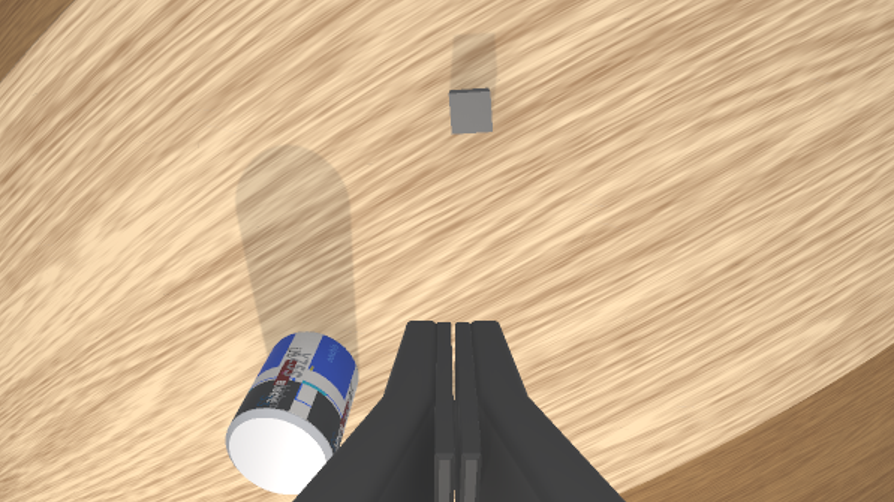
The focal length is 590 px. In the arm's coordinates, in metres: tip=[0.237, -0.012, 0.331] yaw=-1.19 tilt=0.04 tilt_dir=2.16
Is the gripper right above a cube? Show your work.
Cube: at (470, 111)
Going straight down, the gripper lands at: (461, 123)
Gap right in the image ≈ 0.005 m
Gap up in the image ≈ 0.008 m
Image right, in the arm's axes = (cos(yaw), sin(yaw)) = (cos(-1.19), sin(-1.19)) = (0.372, -0.928)
Image up, in the arm's axes = (-sin(yaw), cos(yaw)) = (0.928, 0.372)
Move = gap right · image right + gap up · image up = 0.005 · (0.372, -0.928) + 0.008 · (0.928, 0.372) = (0.009, -0.002) m
New position = tip + move = (0.237, -0.012) + (0.009, -0.002) = (0.246, -0.014) m
Length of the move = √(0.009² + (-0.002)²) = 0.009 m
Lined up (within 0.02 m)? 0.009 < 0.02, so yes
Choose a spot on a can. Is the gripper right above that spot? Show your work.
Can: at (294, 412)
Going straight down, the gripper lands at: (461, 123)
Gap right in the image ≈ -0.100 m
Gap up in the image ≈ -0.163 m
Image right, in the arm's axes = (cos(yaw), sin(yaw)) = (cos(-1.19), sin(-1.19)) = (0.372, -0.928)
Image up, in the arm's axes = (-sin(yaw), cos(yaw)) = (0.928, 0.372)
Move = gap right · image right + gap up · image up = -0.100 · (0.372, -0.928) + (-0.163) · (0.928, 0.372) = (-0.188, 0.032) m
New position = tip + move = (0.237, -0.012) + (-0.188, 0.032) = (0.049, 0.020) m
Length of the move = √((-0.188)² + 0.032²) = 0.191 m
Lined up (within 0.02 m)? 0.191 ≥ 0.02, so no
